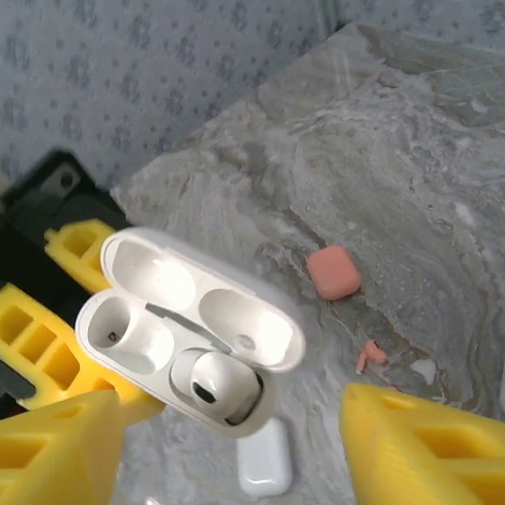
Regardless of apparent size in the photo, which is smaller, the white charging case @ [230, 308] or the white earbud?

the white earbud

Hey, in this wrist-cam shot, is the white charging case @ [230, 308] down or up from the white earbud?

up

